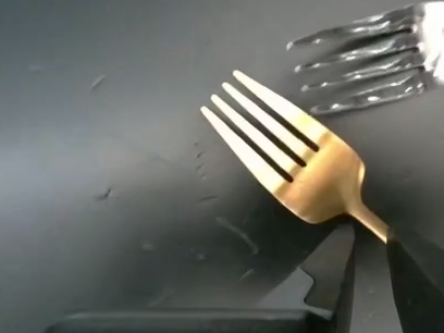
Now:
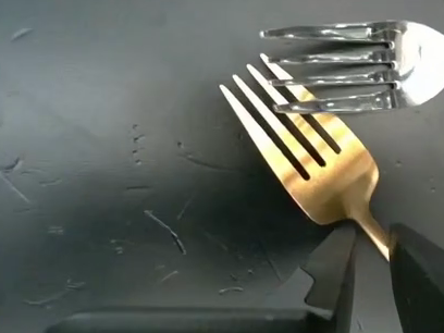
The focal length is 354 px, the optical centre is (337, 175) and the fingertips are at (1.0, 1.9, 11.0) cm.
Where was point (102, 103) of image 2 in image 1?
[167, 129]
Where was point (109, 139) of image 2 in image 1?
[177, 160]
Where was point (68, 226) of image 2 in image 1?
[155, 241]
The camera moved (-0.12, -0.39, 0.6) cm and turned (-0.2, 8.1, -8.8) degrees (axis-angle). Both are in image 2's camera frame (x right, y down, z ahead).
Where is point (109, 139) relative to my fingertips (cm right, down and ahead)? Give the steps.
Same point in image 1: (177, 160)
Lens distortion: small
Without the rotation = (177, 160) rotated by (0.2, -8.1, 8.8) degrees = (117, 127)
Disparity in y = 127 − 139 = -12 px
Pixels from centre = 127 − 175 = -48 px
Depth = (focal length × move down − pixels from centre × move ahead) ÷ disparity = (354 × (-0.39) − (-48) × 0.6) ÷ (-12) = (-138.06 − (-28.8)) ÷ (-12) = -109.26 ÷ (-12) = 9.1 cm
Right of the camera = (x − centre x) × depth ÷ focal length = (109 − 337) × 9.1 ÷ 354 = -5.9 cm
Down from the camera = (y − centre y) × depth ÷ focal length = (139 − 175) × 9.1 ÷ 354 = -0.9 cm
From the fingertips = (right, down, depth) − fingertips = (-5.9, -0.9, 9.1) − (1.0, 1.9, 11.0) = (-6.9, -2.8, -1.9) cm
Between the fingers? no
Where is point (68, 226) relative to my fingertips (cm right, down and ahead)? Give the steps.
Same point in image 1: (155, 241)
Lens distortion: small
Without the rotation = (155, 241) rotated by (0.2, -8.1, 8.8) degrees = (78, 210)
Disparity in y = 210 − 226 = -16 px
Pixels from centre = 210 − 175 = 35 px
Depth = (focal length × move down − pixels from centre × move ahead) ÷ disparity = (354 × (-0.39) − 35 × 0.6) ÷ (-16) = (-138.06 − 21) ÷ (-16) = -159.06 ÷ (-16) = 9.9 cm
Right of the camera ≈ -7.7 cm
Down from the camera ≈ 1.5 cm
From the fingertips = (right, down, depth) − fingertips = (-7.7, 1.5, 9.9) − (1.0, 1.9, 11.0) = (-8.7, -0.4, -1.1) cm
Between the fingers? no
